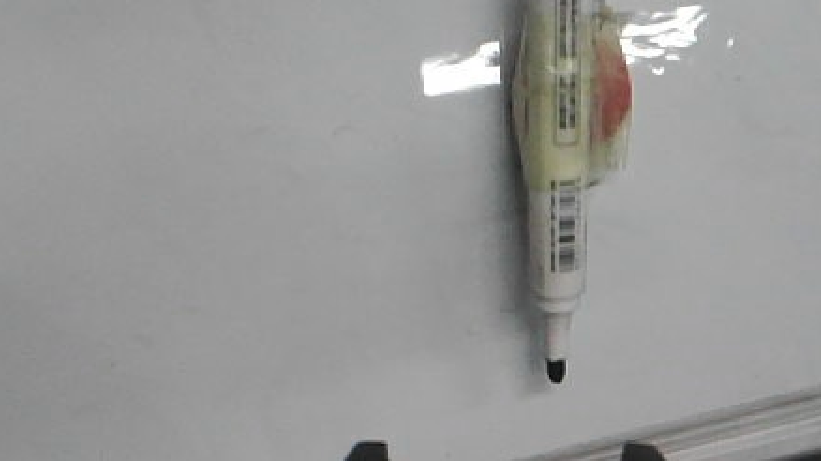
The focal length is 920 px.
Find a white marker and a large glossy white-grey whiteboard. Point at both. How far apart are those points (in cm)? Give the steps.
White marker: at (552, 89), depth ≈ 20.7 cm
Large glossy white-grey whiteboard: at (210, 227), depth ≈ 23.0 cm
Offset across the image ≈ 8.9 cm
Depth offset = 23.0 - 20.7 = 2.3 cm
Straight-line distance = sqrt(offset across the image^2 + depth offset^2) = sqrt(8.9^2 + 2.3^2) = 9.2 cm
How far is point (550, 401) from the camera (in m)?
0.261
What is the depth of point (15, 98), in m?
0.214
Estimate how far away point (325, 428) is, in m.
0.251
